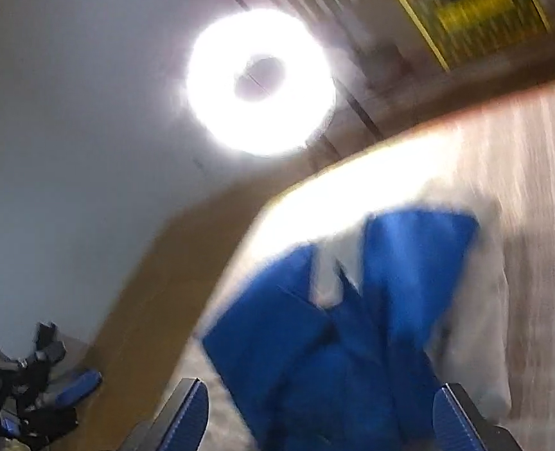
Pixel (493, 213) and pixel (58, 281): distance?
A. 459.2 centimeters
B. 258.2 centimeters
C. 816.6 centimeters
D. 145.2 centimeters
B.
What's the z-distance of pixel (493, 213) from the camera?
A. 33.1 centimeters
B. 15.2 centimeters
A.
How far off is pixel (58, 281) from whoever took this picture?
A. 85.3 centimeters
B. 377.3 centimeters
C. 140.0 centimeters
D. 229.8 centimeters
D.
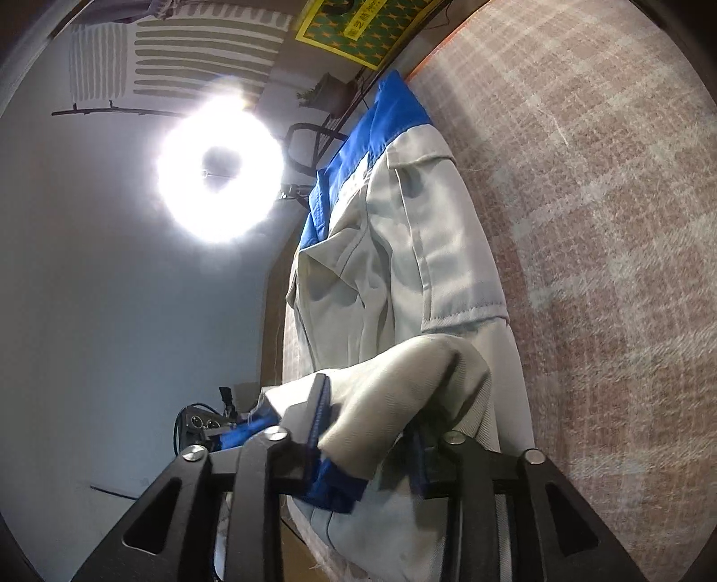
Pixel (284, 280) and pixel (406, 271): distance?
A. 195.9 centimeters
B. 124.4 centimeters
A.
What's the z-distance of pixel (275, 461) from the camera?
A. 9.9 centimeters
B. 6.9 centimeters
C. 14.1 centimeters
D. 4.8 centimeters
B.
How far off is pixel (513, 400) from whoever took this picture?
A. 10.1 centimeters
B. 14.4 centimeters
A.
